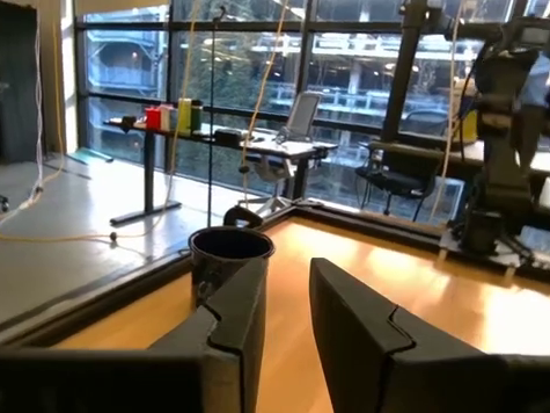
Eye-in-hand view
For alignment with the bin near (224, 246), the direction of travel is left.
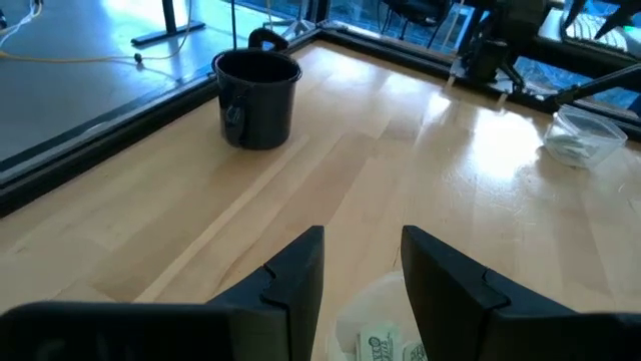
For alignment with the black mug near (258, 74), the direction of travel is left.
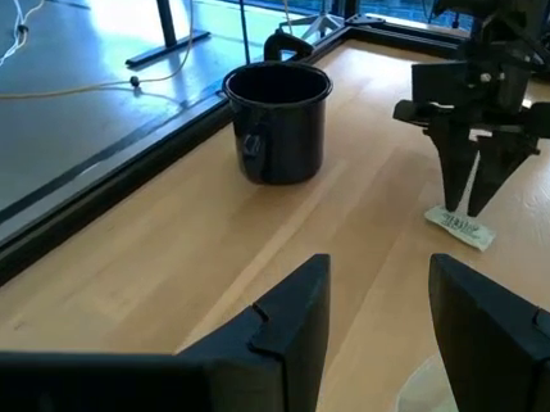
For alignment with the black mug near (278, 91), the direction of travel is left.
